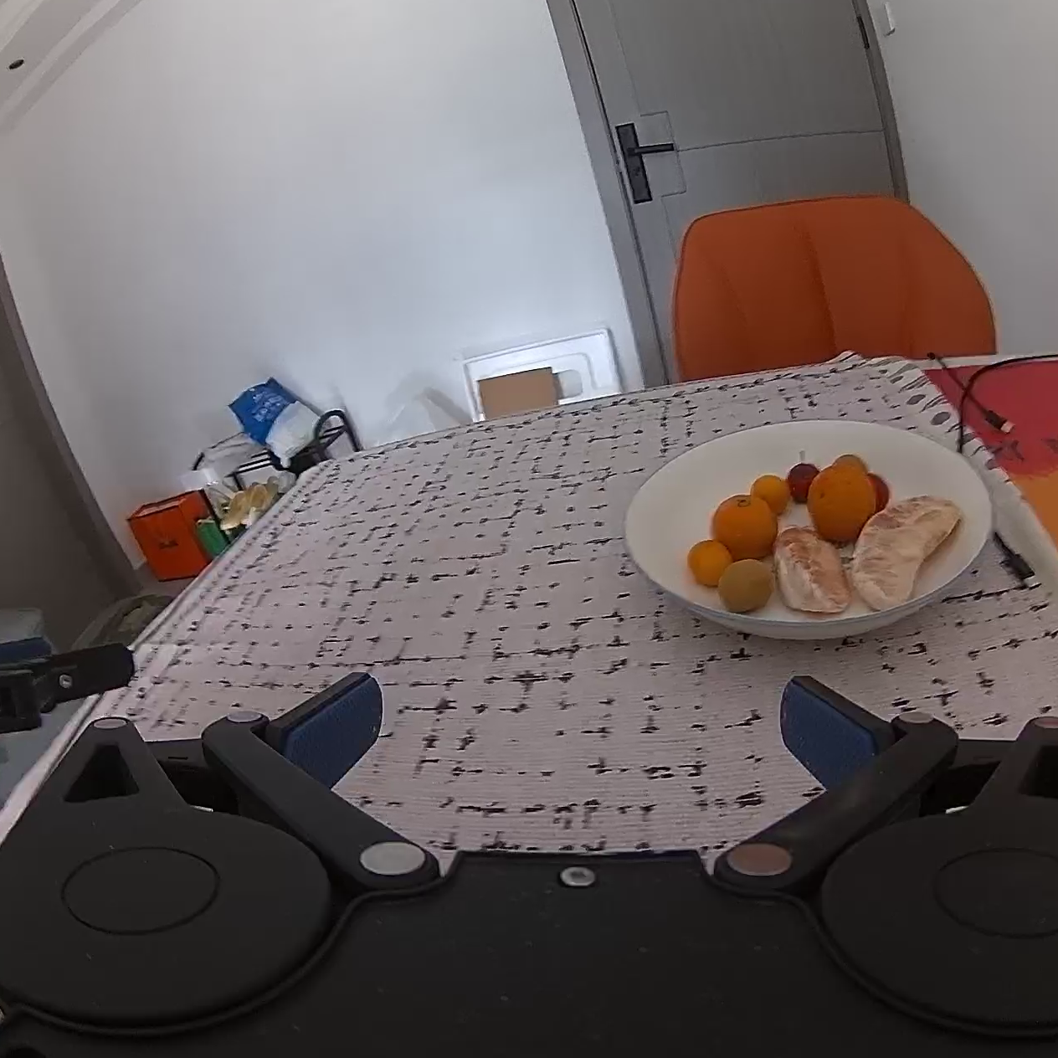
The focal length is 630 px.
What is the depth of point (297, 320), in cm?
187.4
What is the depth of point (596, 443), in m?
0.538
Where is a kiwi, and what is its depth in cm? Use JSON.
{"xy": [745, 584], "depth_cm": 29.7}
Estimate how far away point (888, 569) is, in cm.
27.7
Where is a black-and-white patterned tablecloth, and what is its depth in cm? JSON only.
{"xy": [525, 579], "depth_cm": 39.1}
